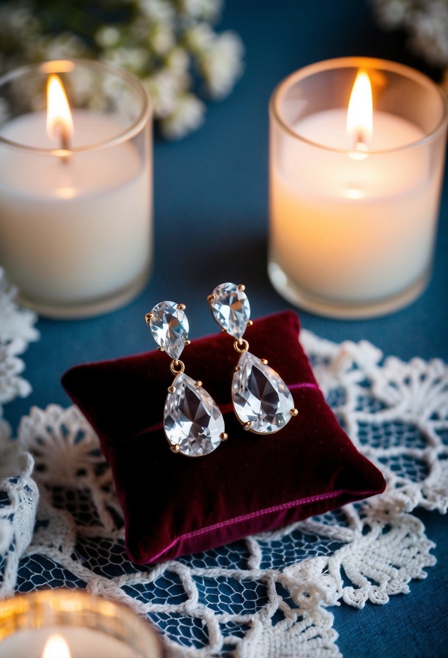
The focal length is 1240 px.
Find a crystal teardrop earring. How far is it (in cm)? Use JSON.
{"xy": [185, 392], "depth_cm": 32.5}
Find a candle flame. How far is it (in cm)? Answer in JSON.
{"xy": [360, 112], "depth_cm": 39.5}
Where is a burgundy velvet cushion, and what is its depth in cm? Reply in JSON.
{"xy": [228, 472], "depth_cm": 32.7}
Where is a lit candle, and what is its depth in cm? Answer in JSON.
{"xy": [354, 188], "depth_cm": 38.9}
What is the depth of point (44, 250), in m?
0.394
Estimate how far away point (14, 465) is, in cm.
35.6
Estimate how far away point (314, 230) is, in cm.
39.6
